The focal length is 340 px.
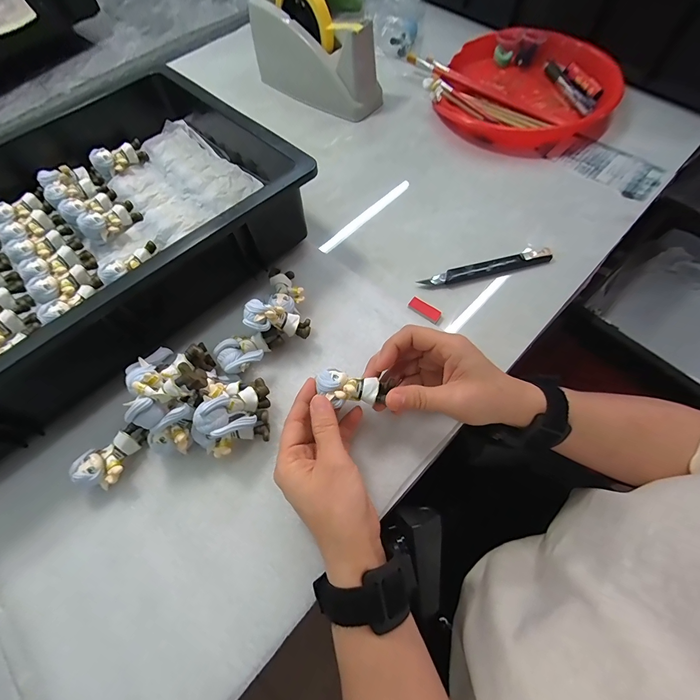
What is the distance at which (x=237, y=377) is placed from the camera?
1.059ft

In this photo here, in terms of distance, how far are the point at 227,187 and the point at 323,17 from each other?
0.280 m

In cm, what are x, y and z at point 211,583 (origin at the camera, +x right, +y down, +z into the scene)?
(-10.5, 17.7, 25.6)

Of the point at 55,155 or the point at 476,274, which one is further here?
the point at 55,155

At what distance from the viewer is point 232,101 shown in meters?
0.571

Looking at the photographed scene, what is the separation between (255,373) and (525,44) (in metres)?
0.648

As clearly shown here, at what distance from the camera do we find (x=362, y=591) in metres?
0.210

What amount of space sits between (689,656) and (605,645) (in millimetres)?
34

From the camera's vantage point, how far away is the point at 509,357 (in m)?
0.335

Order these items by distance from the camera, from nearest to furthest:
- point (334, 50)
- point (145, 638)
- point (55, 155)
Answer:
point (145, 638), point (55, 155), point (334, 50)

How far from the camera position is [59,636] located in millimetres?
246

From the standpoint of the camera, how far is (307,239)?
16.21 inches

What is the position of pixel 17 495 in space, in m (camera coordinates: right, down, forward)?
(-0.281, 0.123, 0.284)

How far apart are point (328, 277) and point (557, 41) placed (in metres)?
0.538

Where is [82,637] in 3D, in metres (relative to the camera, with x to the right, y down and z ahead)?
(-0.194, 0.209, 0.245)

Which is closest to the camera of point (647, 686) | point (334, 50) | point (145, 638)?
point (647, 686)

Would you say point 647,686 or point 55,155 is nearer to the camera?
point 647,686

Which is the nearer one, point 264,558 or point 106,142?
point 264,558

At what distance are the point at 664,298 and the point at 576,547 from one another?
2.073ft

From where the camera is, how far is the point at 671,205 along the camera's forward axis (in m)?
0.717

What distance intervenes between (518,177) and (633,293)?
417mm

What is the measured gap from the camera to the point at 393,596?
0.216 meters

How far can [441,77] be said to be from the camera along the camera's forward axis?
508mm
